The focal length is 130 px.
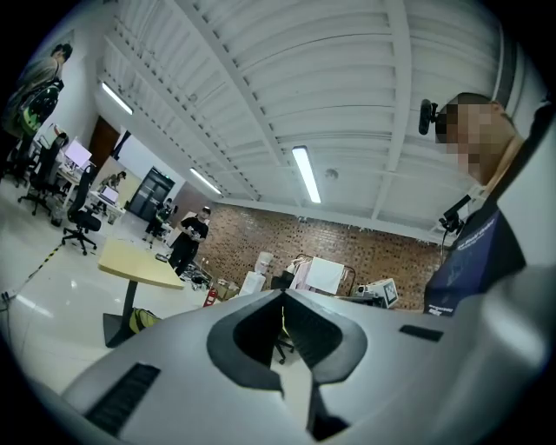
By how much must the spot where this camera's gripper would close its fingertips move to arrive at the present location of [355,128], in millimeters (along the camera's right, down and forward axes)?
(917, -1296, 1217)

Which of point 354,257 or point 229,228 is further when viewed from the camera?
point 229,228

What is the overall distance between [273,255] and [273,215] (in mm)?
1115

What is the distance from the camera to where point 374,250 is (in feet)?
7.39

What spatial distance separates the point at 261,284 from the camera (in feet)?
8.74

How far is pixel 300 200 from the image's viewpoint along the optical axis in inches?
124.69

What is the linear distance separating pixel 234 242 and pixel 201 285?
1.46 m

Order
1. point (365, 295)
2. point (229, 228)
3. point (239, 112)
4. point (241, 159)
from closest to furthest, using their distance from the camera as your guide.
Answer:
1. point (365, 295)
2. point (239, 112)
3. point (241, 159)
4. point (229, 228)

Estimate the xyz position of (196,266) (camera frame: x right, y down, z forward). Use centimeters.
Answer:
(-292.3, 139.5, 386.5)

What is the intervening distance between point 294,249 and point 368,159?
222.0cm

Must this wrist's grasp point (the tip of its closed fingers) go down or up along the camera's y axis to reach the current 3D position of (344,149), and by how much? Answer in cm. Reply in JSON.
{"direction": "up", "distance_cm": 118.3}

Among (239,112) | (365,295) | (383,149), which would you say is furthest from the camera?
(239,112)

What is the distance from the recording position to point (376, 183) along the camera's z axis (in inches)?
77.80

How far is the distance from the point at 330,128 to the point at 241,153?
1864 mm

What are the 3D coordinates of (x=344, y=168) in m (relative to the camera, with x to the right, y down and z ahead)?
(0.998, -0.933, 1.932)

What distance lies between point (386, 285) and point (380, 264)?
8.220 feet

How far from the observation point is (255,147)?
225.9 centimetres

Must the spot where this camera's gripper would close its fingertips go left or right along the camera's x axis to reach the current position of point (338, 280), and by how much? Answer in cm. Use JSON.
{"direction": "right", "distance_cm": 88.2}

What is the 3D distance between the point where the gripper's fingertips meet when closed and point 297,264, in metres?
2.16

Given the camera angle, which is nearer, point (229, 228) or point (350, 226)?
point (350, 226)

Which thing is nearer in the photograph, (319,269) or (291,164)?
(319,269)

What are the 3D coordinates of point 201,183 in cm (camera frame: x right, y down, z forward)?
(-297.0, -151.6, 423.6)

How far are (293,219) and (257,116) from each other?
90.83 inches

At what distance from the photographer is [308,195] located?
3.06 m

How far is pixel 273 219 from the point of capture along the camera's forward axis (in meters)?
3.50

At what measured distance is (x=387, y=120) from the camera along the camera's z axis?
3.425 feet

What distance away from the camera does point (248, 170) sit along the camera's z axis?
10.111 feet
